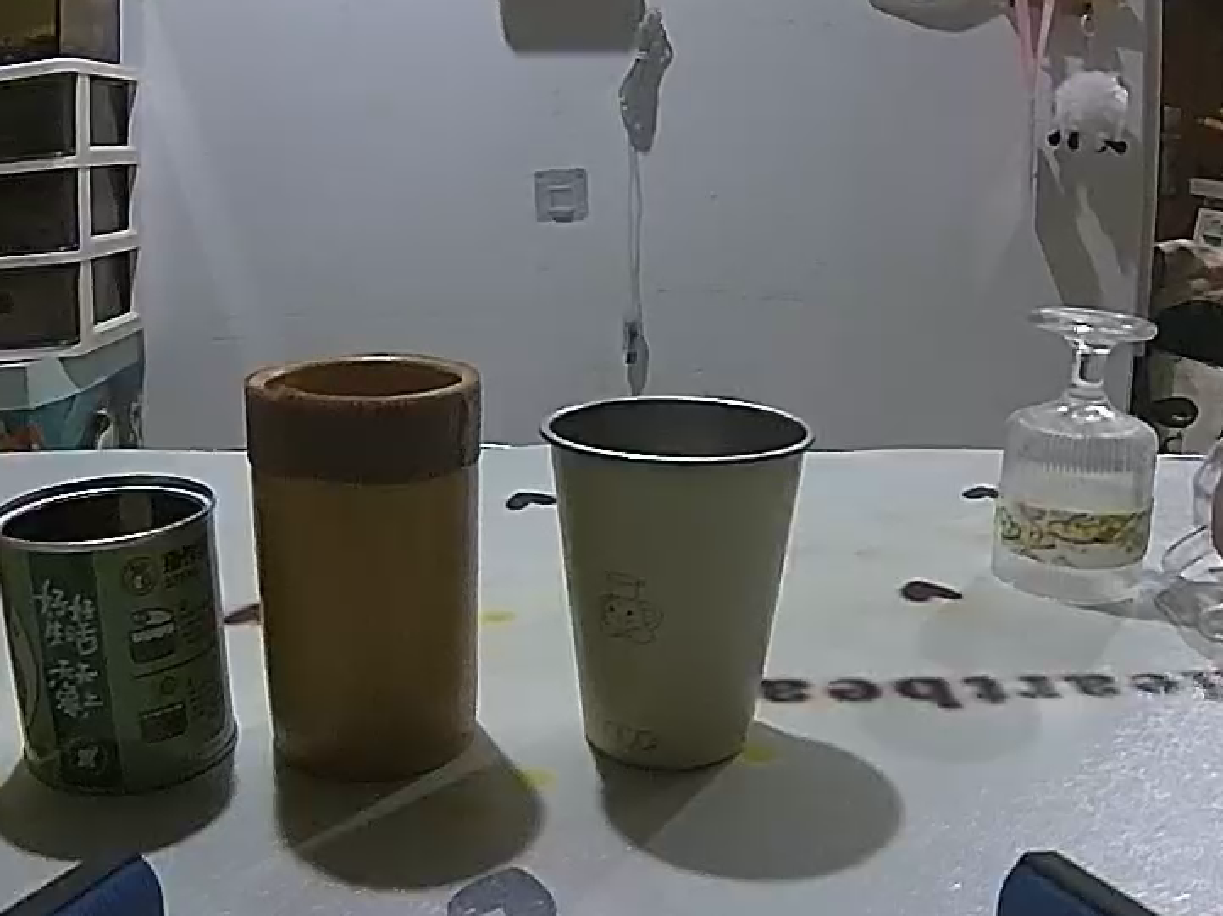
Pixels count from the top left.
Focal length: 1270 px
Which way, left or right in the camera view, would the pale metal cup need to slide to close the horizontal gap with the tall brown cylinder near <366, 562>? left
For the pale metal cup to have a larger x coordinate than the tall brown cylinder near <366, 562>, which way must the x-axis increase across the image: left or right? right
